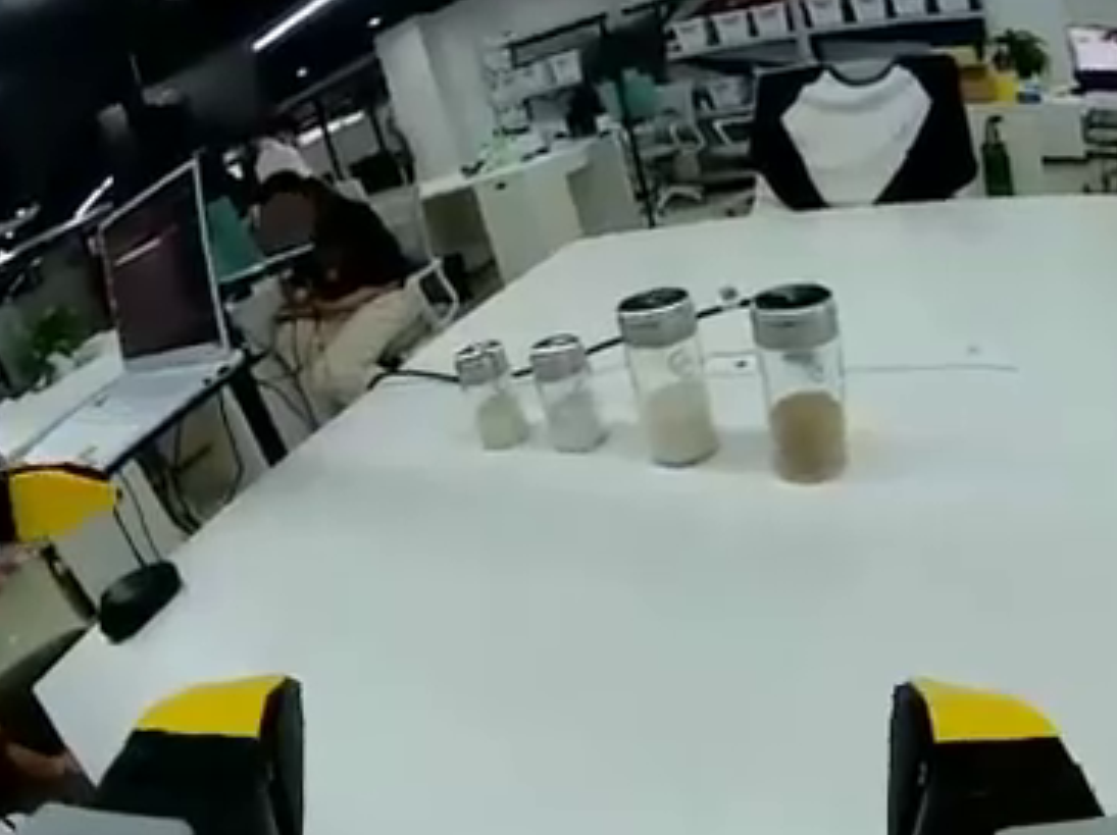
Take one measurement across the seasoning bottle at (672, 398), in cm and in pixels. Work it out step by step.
Real span ≈ 12.7 cm
Opposite edges: (651, 292), (685, 463)
Span in pixels = √((685 - 651)² + (463 - 292)²) = 174 px
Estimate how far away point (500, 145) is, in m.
4.129
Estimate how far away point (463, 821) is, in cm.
24.9
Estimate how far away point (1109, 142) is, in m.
2.705
